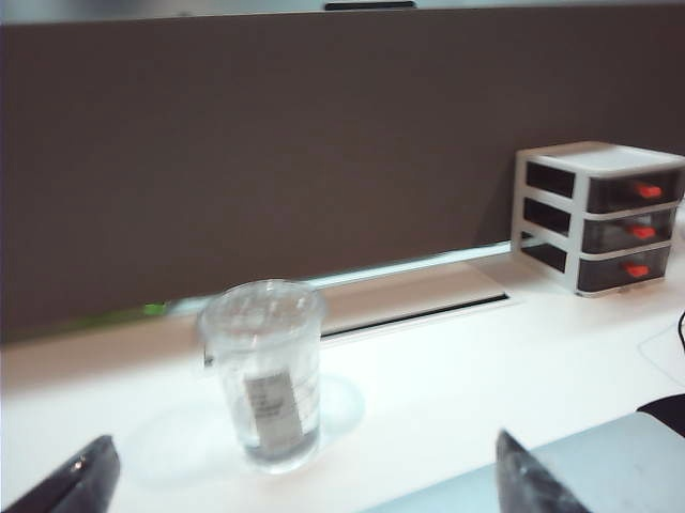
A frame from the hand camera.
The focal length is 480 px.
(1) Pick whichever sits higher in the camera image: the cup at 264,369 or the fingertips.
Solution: The cup at 264,369.
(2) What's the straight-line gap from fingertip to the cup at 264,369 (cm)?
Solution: 24.5 centimetres.
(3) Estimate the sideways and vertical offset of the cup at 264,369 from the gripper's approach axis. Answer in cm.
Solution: Left by 5.2 centimetres and down by 14.8 centimetres.
